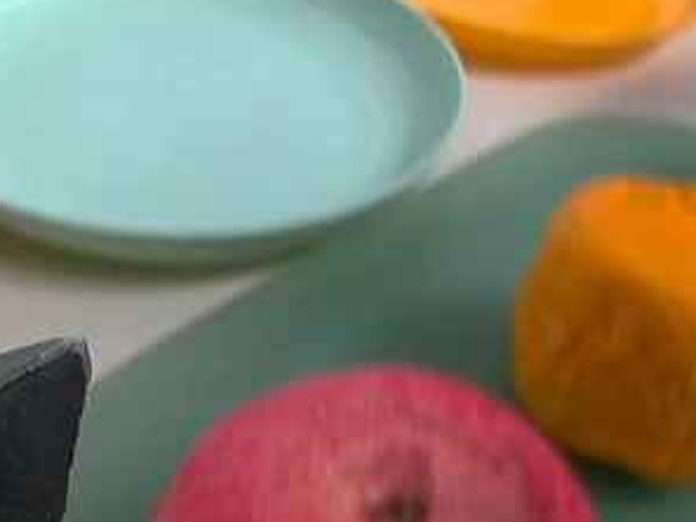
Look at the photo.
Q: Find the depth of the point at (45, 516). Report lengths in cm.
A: 8.5
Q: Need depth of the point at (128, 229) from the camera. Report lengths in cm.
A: 23.2
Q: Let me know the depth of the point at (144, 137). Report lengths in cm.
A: 30.3
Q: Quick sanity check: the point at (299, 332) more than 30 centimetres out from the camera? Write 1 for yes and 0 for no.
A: 0
